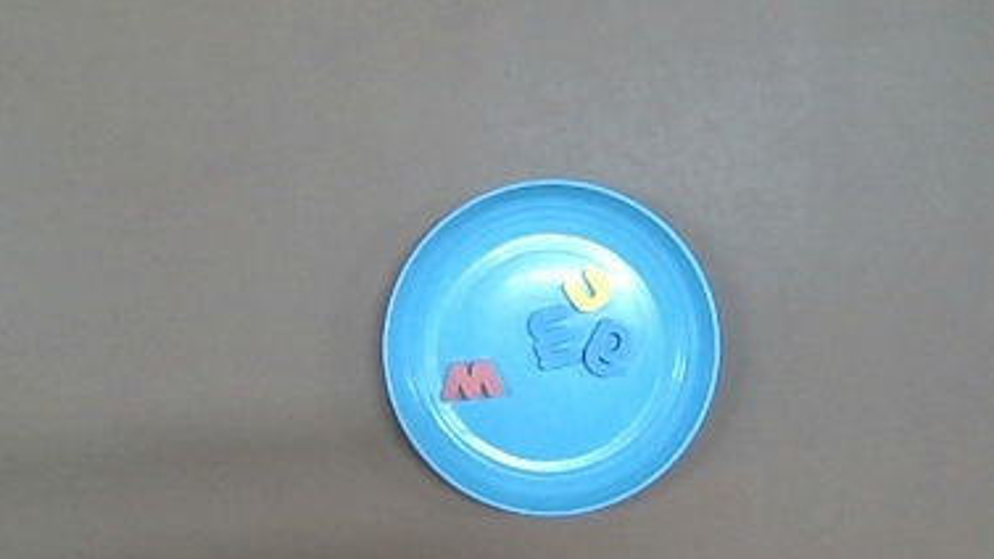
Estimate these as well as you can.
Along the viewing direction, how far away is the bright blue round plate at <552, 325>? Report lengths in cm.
61.4 cm
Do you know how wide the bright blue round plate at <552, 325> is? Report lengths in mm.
197 mm
